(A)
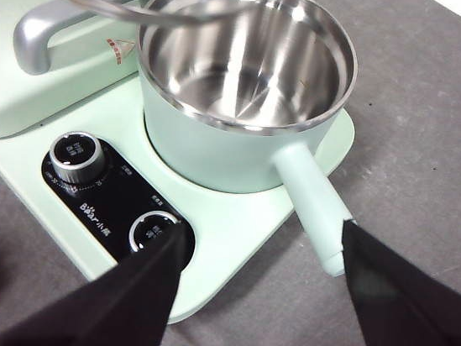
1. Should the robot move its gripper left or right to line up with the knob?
left
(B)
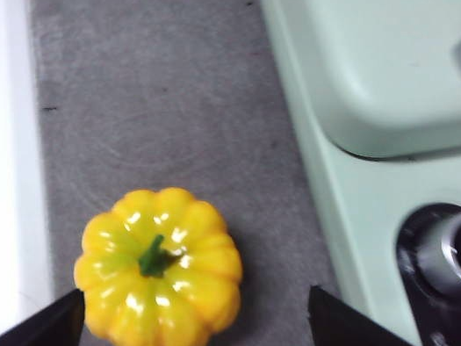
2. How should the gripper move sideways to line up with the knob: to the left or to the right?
right
